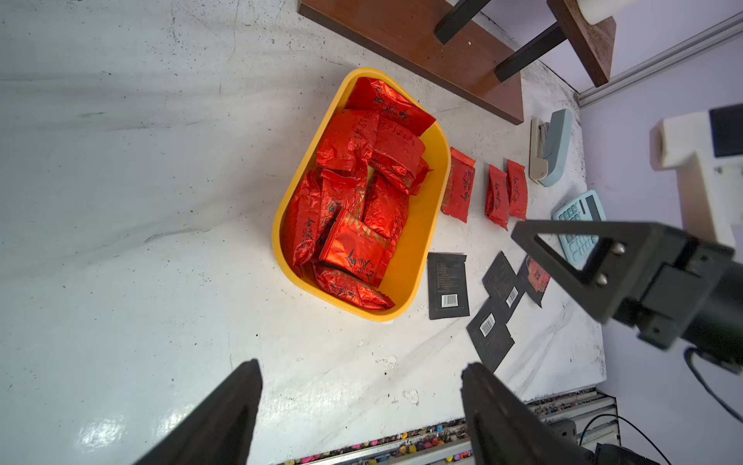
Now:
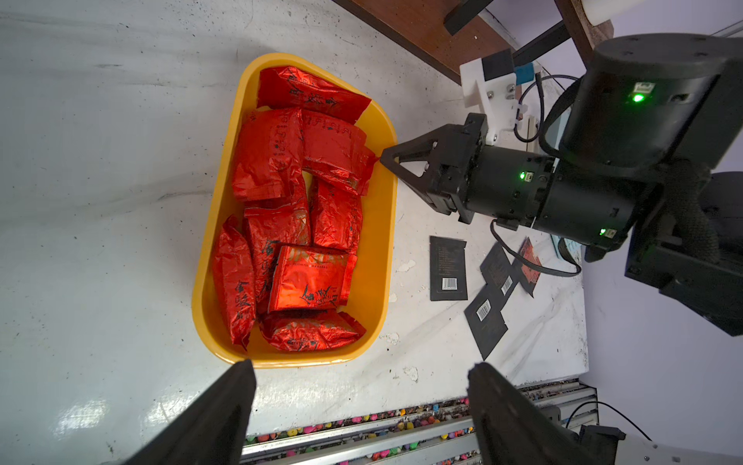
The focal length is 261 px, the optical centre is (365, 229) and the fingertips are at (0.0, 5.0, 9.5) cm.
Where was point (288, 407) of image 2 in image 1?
[282, 438]
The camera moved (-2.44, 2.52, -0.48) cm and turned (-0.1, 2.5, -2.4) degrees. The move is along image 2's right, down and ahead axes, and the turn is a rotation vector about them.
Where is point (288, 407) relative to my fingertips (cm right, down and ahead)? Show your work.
Match in image 1: (282, 438)
Lens distortion: small, but non-square pixels can throw off triangulation
Estimated depth ≈ 25.8 cm
Right of the camera ≈ -7.6 cm
Down from the camera ≈ 16.5 cm
From the fingertips = (right, down, depth) − fingertips = (-7.6, 16.5, 25.8) − (0.0, 5.0, 9.5) = (-7.6, 11.5, 16.3) cm
Is that point where the fingertips would close? no
